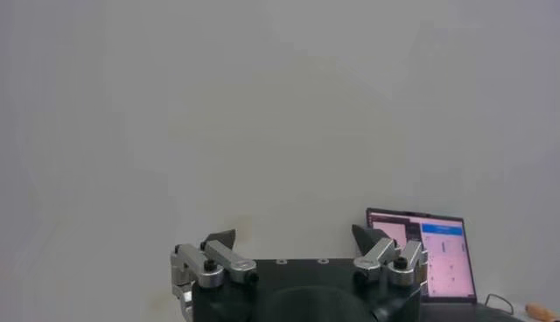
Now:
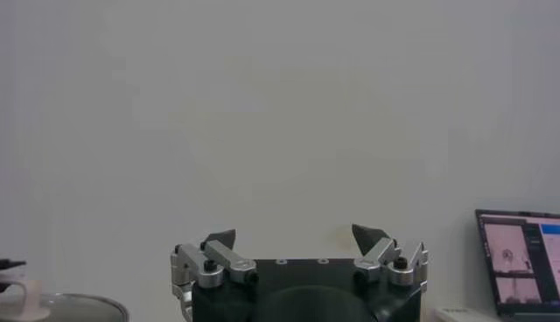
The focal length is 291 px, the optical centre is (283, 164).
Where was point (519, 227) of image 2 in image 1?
[403, 226]
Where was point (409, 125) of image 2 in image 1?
[312, 123]
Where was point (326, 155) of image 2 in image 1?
[226, 145]
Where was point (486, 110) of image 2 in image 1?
[385, 116]
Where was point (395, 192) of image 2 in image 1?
[294, 187]
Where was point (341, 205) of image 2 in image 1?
[238, 197]
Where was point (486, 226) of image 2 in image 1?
[374, 223]
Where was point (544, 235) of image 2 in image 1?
[423, 234]
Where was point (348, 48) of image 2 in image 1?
[258, 39]
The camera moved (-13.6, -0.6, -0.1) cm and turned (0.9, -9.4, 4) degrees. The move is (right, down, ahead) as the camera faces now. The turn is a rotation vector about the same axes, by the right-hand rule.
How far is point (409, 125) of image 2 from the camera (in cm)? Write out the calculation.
Same point in image 1: (312, 123)
Lens distortion: small
Without the rotation = (312, 123) rotated by (-0.9, 9.4, -4) degrees = (358, 123)
Shift in x = 358 - 409 = -51 px
Pixels from centre = 358 - 283 = 75 px
Depth = (focal length * move right - pixels from centre * move ahead) / shift = (291 * (-13.6) - 75 * (-0.1)) / (-51) = (-3957.6 - (-7.5)) / (-51) = -3950.1 / (-51) = 77.5 cm
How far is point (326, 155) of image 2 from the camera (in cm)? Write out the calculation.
Same point in image 1: (226, 145)
Lens distortion: small
Without the rotation = (226, 145) rotated by (-0.9, 9.4, -4) degrees = (273, 152)
Shift in x = 273 - 326 = -53 px
Pixels from centre = 273 - 283 = -10 px
Depth = (focal length * move right - pixels from centre * move ahead) / shift = (291 * (-13.6) - (-10) * (-0.1)) / (-53) = (-3957.6 - 1) / (-53) = -3958.6 / (-53) = 74.7 cm
